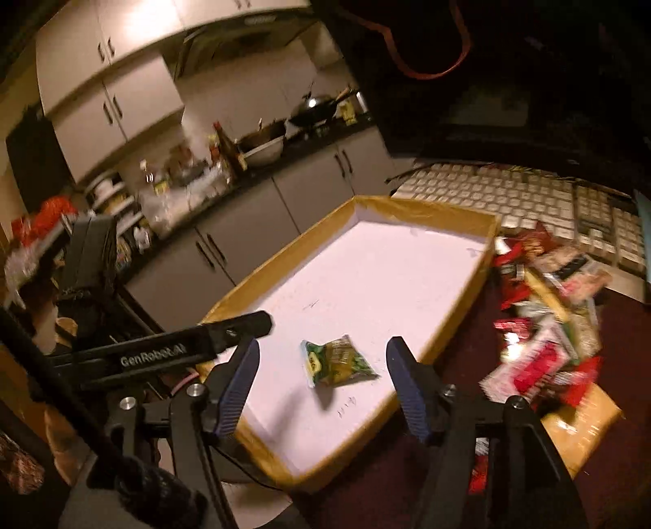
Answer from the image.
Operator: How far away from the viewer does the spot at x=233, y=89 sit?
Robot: It's roughly 113.4 cm from the lens.
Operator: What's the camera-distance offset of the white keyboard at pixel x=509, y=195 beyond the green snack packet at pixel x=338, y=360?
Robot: The gap is 6.0 cm.
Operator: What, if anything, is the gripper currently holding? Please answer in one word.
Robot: Nothing
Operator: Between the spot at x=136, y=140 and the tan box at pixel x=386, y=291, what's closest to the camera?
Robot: Pretty sure it's the tan box at pixel x=386, y=291.
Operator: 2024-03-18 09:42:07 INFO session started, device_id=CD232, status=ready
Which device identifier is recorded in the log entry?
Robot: The identifier is CD232.
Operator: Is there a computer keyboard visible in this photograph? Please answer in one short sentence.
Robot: Yes, a computer keyboard is visible.
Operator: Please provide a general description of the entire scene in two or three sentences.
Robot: A black gripper is positioned over a shallow tray with a white base and a gold-coloured rim, in which a small green packet rests. To the right are a white keyboard and a pile of colourful packets on a dark surface. In the background is a kitchen with pale cabinets and a cluttered counter holding pans and bottles.
